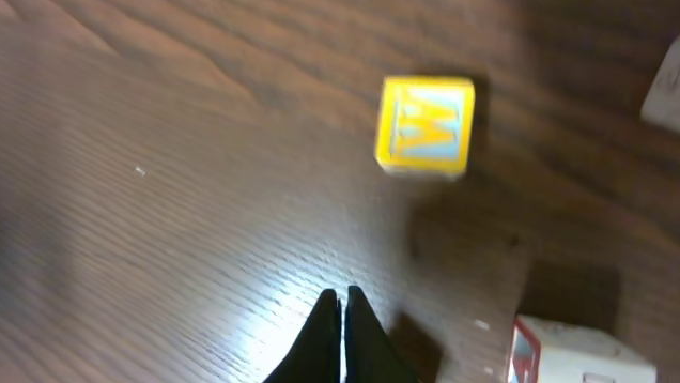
how far apart the yellow cube near (x=427, y=123) and point (x=265, y=199)
Use centimeters. Return JSON. Answer: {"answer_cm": 8.1}
Give me the depth of the yellow cube near (x=427, y=123). Use centimeters. Return JSON. Answer: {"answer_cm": 11.7}
Say which is more distant from the camera: point (x=307, y=152) or point (x=72, y=90). Return JSON. Answer: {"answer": "point (x=72, y=90)"}
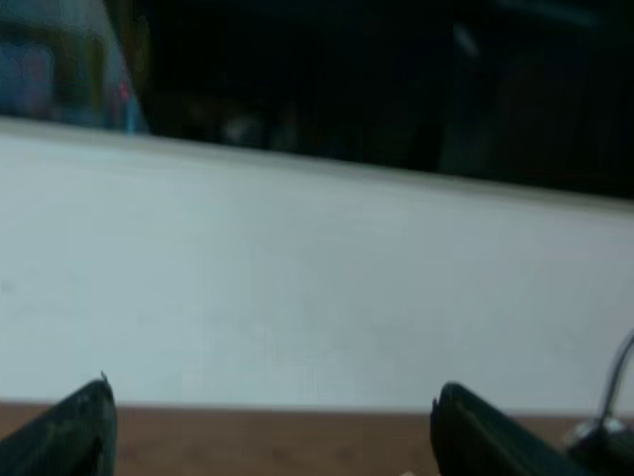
how far apart point (x=434, y=198) and point (x=435, y=93)
Use centimeters. Return JSON. Answer: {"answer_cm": 15.2}
Give me the depth of the white wall near (x=243, y=243). Use centimeters. Return JSON. Answer: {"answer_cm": 62.0}
Say which is more distant from the camera: point (x=119, y=69) or point (x=398, y=389). Return JSON. Answer: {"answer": "point (x=398, y=389)"}
